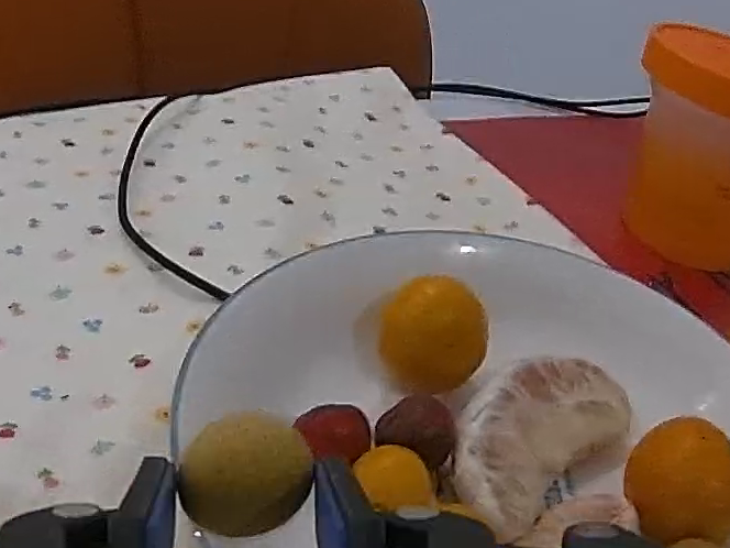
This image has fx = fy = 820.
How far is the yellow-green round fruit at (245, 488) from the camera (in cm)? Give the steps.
True span ≈ 2.2 cm
Endpoints: (245, 412), (245, 535)
Apparent span = 535 - 412 = 123 px
Distance from the camera = focal length · true span / apparent span = 820 · 2.2 / 123 = 14.7 cm
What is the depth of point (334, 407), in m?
0.244
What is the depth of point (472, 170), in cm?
43.4
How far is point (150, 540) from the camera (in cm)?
10.7
